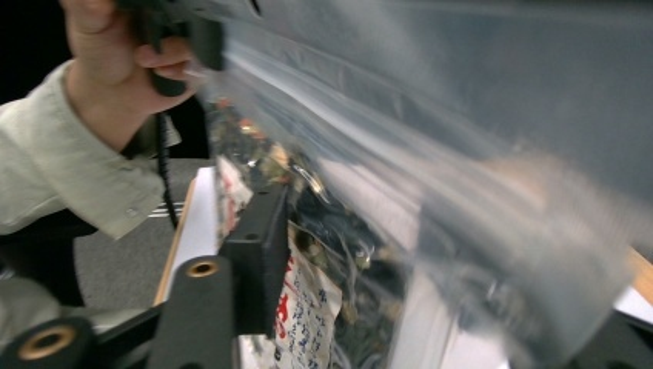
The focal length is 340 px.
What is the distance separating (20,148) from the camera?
0.26 meters

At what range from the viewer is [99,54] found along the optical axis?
7.96 inches

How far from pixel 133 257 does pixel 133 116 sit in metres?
1.12

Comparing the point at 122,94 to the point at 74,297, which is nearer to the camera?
the point at 122,94

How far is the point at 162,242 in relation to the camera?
1.25 meters

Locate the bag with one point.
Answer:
(431, 191)

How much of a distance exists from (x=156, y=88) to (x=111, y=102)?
0.04 meters

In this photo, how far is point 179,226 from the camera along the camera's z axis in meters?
0.41

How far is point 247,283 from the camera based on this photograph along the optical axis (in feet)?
0.25

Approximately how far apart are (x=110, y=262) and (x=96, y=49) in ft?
3.96

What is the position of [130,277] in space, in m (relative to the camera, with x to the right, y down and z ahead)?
(-0.665, 0.317, 1.129)

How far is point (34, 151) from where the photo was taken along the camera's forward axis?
25.5cm

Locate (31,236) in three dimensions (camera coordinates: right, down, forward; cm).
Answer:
(-33.5, 5.9, 37.8)

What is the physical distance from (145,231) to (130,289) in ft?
0.84

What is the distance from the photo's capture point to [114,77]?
22.7 cm

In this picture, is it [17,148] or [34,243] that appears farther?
[34,243]

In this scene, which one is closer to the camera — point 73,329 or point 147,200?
point 73,329

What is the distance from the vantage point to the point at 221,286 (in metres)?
0.07
